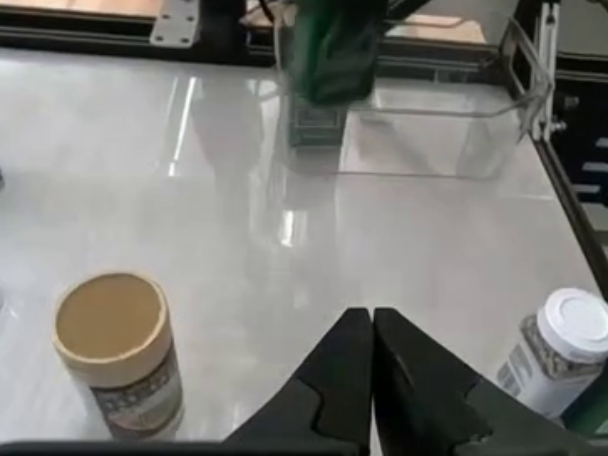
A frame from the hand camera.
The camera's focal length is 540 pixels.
**Which is farther out, the spot at (424, 369) or the spot at (362, 138)?**
The spot at (362, 138)

**How far from the camera would you say the spot at (220, 312) is? I need it in centimeters.**
42.4 cm

**Could you work out the distance between the spot at (530, 4) and the spot at (602, 2)? I need it in centimeters.**
315.5 cm

**Range to the spot at (511, 171)? I need it in centimeters.**
56.7 cm

**Depth-wise, the spot at (602, 2) or the spot at (208, 104): which comes first?**
The spot at (208, 104)

**What depth would a depth sensor at the camera report for the spot at (530, 4)? I need it in centimeters.**
61.3 cm

**Find the real distance, not the image one, between the spot at (424, 369) and the spot at (220, 312). I need it in centimeters.**
36.1 cm

